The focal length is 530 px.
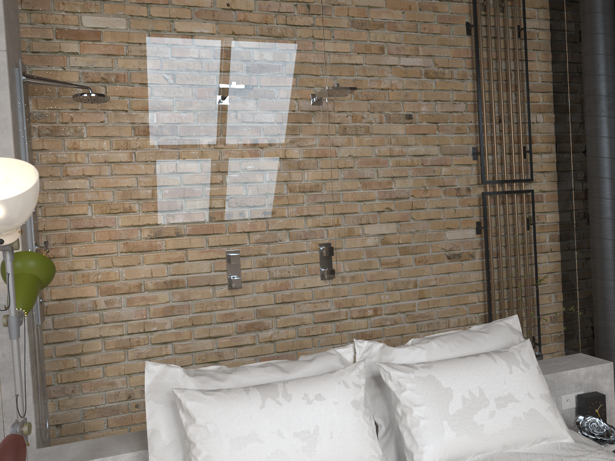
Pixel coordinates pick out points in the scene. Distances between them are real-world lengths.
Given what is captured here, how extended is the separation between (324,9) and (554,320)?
6.57ft

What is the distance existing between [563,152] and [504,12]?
804 millimetres

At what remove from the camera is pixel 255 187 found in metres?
2.35

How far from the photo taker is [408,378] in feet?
6.70

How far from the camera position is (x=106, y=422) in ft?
7.10

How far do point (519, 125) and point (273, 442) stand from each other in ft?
6.68

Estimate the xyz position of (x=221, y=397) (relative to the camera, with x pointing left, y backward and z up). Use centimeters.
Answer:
(29, -182, -57)

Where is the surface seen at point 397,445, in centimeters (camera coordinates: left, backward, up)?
(-35, -207, -84)

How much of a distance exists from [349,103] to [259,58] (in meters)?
0.46

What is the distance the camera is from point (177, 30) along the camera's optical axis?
224 cm

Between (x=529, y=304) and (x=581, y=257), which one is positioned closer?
(x=529, y=304)

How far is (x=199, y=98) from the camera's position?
2270 mm

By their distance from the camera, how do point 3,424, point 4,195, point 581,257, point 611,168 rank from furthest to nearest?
point 581,257 → point 611,168 → point 3,424 → point 4,195

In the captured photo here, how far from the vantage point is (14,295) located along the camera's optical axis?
1731 mm

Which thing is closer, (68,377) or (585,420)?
(68,377)

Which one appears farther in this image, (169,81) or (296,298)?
(296,298)

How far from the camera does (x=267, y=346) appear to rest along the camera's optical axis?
2.37 m

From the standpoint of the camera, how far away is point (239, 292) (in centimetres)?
233

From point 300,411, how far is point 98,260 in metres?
1.01

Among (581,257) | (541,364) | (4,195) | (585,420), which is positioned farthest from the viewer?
(581,257)

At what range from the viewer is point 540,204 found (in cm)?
284

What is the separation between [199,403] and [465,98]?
1.93 m

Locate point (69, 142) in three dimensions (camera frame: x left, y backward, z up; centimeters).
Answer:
(94, -211, 35)
